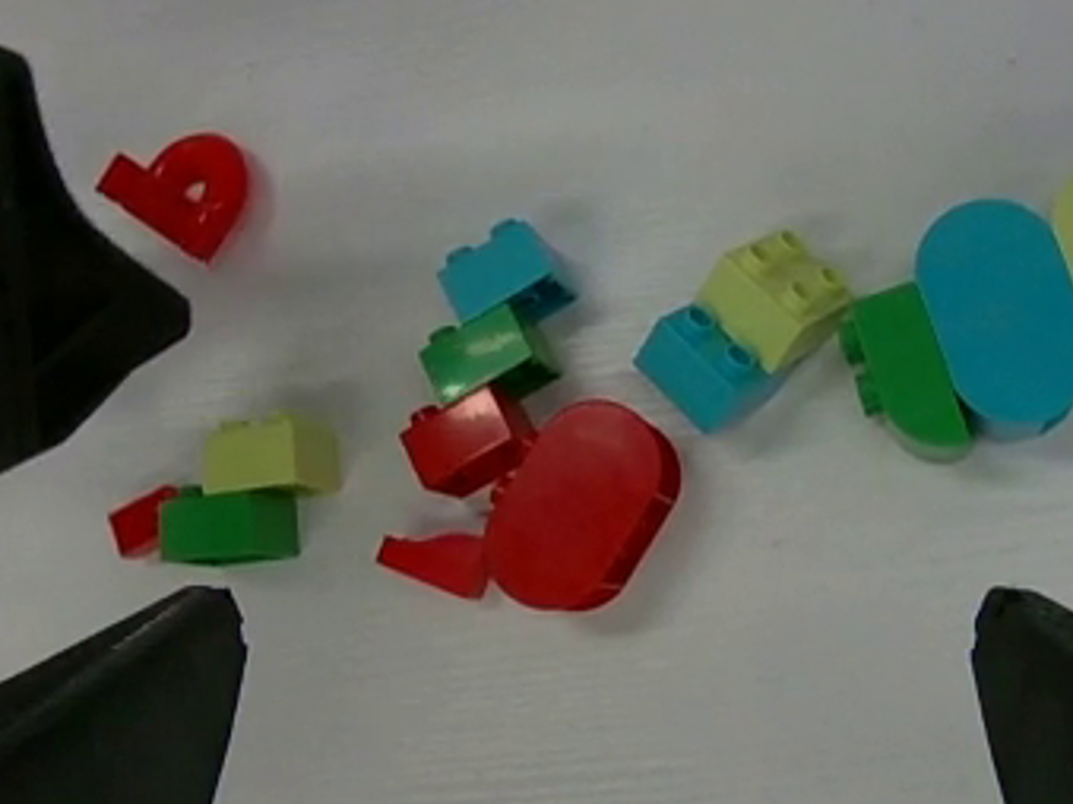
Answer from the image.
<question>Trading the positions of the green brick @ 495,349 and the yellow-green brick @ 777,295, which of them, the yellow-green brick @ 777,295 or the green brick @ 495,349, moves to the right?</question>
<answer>the green brick</answer>
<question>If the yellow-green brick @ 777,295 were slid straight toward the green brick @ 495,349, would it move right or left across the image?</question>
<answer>left</answer>
